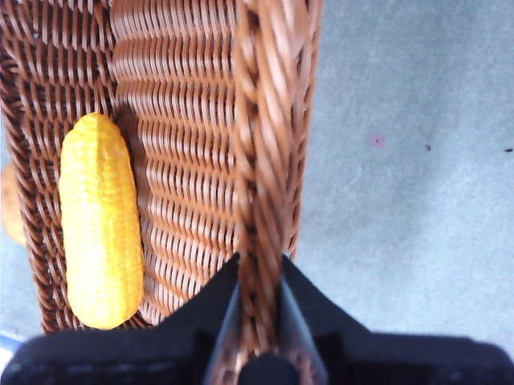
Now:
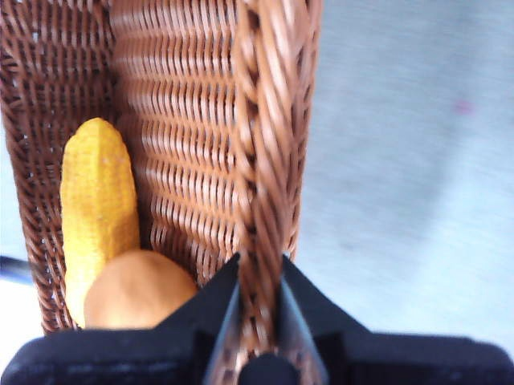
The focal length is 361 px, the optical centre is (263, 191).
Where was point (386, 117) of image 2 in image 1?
[312, 156]
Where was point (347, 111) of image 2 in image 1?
hidden
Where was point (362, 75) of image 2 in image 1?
hidden
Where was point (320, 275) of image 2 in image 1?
hidden
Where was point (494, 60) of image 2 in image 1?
[395, 95]
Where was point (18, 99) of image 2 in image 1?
moved
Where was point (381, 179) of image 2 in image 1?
[317, 211]
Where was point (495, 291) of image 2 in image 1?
[436, 306]
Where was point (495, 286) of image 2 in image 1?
[434, 301]
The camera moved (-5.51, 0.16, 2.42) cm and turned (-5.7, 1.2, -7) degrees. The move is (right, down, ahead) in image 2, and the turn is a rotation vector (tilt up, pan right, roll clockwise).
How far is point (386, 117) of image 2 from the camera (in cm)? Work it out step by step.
Match in image 1: (312, 156)
Lens distortion: small
With the camera's turn undone = (312, 156) rotated by (5.7, -1.2, 7) degrees = (311, 125)
Parallax in x = 311 - 386 = -75 px
Pixels from centre = 311 - 263 = 48 px
Depth = (focal length * move right - pixels from centre * move ahead) / parallax = (361 * (-5.51) - 48 * 2.42) / (-75) = (-1989.11 - 116.16) / (-75) = -2105.27 / (-75) = 28.1 cm
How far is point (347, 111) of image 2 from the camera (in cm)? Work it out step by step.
Match in image 1: hidden, so can't triangulate
Estimated depth: about 29.0 cm
